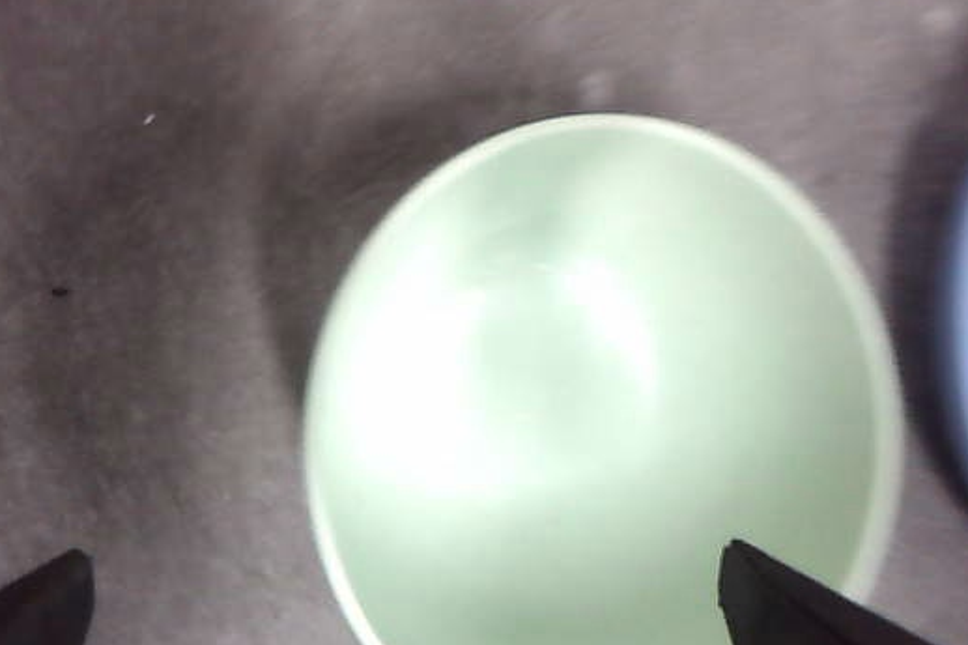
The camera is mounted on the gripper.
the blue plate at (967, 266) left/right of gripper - Right
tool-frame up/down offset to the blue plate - Up 1.2 centimeters
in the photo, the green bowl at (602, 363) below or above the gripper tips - Above
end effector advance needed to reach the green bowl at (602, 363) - 11.8 centimeters
